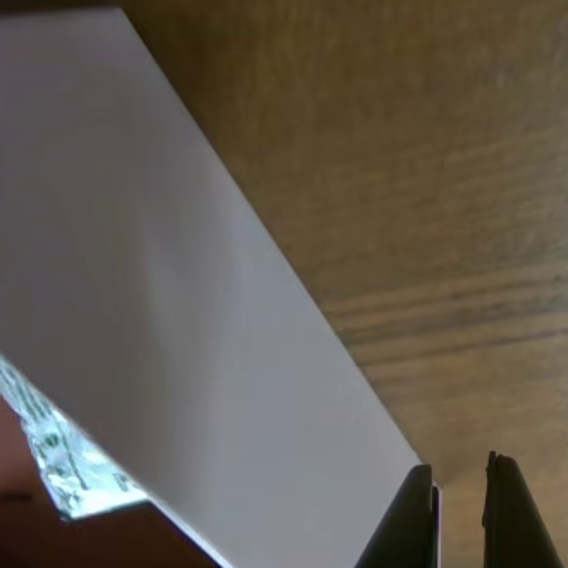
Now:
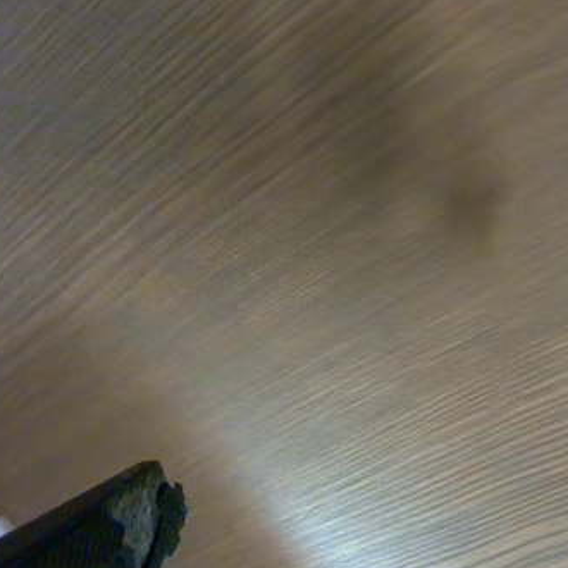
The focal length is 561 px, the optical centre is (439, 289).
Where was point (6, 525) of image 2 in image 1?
[131, 45]
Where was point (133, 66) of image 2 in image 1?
out of view
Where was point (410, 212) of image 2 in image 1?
out of view
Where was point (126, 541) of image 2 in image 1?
on the gripper
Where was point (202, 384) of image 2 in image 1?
out of view
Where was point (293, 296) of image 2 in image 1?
out of view
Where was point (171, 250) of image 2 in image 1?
out of view
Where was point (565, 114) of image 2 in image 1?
out of view
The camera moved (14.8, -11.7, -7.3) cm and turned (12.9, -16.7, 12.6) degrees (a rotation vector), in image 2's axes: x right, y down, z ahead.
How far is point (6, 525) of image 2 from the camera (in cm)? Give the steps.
Match in image 1: (131, 45)
Lens distortion: too large to triangulate
Estimated depth ~ 24.1 cm
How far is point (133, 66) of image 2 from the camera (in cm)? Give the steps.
Match in image 1: out of view, so can't triangulate
Estimated depth ~ 16.9 cm
